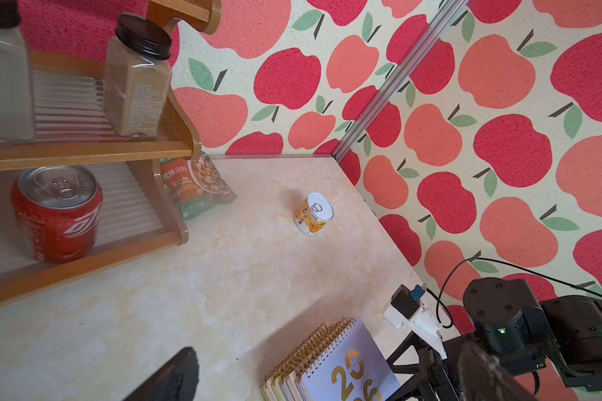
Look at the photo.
In this wrist-cam shot, is the red can on the left or the right side of the fingers?
left
how far ahead along the gripper direction is the red can
[cm]
16.2 cm
